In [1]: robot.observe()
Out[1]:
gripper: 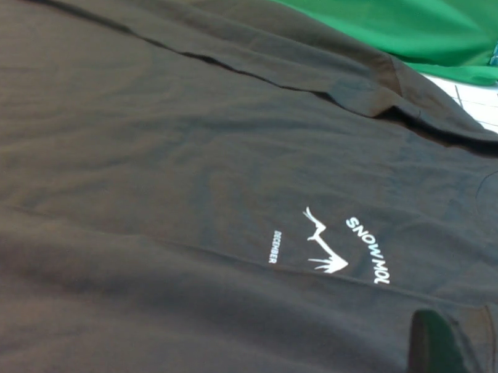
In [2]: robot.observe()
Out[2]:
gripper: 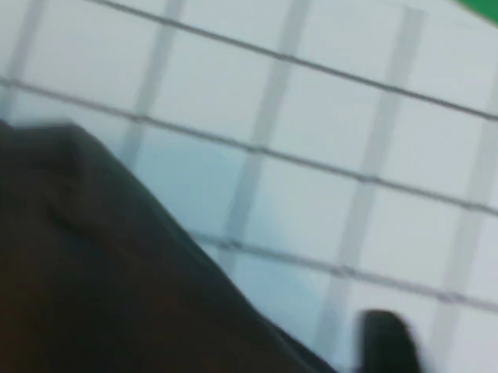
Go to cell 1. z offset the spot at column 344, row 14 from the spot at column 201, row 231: 27.4cm
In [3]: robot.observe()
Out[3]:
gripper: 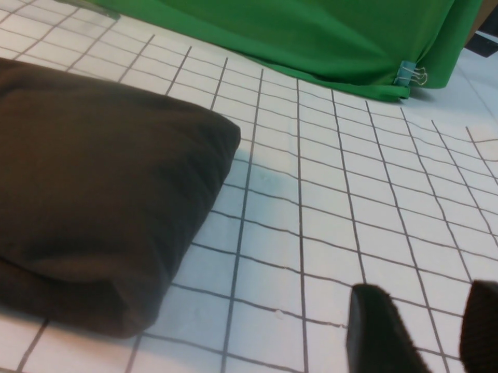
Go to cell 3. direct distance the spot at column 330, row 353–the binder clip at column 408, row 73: 45.7cm
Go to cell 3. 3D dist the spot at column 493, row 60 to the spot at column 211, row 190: 90.6cm
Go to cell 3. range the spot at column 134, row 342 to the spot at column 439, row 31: 54.6cm
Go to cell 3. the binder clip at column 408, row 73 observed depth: 63.3cm
